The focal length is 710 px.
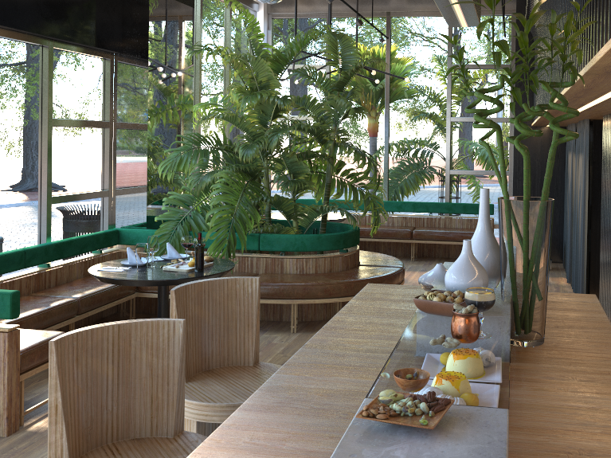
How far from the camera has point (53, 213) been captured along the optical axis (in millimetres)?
6806

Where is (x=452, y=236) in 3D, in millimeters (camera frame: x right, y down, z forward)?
(2134, 125, 10169)

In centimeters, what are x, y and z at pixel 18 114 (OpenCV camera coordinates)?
(-240, -98, 625)

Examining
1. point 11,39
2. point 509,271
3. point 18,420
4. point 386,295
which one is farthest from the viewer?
point 11,39

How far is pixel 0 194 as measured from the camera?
6.13 meters

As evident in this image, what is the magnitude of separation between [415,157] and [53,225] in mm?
5761

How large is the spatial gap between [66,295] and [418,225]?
5935 mm

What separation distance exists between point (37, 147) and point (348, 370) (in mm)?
5048

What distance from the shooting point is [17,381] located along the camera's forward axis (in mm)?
4603

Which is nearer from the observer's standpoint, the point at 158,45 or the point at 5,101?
the point at 5,101

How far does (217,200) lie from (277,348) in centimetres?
155

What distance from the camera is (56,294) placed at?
6204mm

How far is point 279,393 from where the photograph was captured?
2.09 metres

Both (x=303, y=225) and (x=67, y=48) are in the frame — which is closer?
(x=67, y=48)

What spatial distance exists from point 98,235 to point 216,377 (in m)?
4.22

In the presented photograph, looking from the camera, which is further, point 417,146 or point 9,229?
point 417,146

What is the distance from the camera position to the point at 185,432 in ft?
8.85

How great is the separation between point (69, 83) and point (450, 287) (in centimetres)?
542

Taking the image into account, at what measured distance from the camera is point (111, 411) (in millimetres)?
2624

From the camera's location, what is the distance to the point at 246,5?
10597 mm

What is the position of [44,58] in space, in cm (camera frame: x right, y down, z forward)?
(-230, -151, 646)

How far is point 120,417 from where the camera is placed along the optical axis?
264cm

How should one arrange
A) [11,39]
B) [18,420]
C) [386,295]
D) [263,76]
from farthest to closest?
[263,76], [11,39], [18,420], [386,295]
